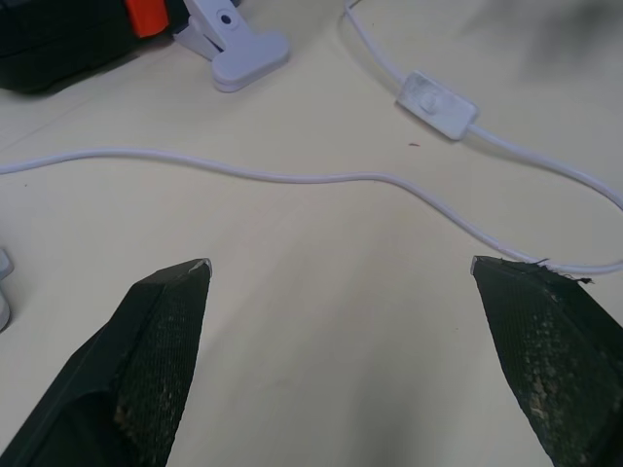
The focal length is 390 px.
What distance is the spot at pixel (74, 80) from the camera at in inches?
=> Estimated at 11.3 inches.
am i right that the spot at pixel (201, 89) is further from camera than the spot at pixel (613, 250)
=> yes
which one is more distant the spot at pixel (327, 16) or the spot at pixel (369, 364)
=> The farther one is the spot at pixel (327, 16).
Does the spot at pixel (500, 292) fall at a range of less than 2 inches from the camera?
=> no
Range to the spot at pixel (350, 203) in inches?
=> About 9.0 inches from the camera.
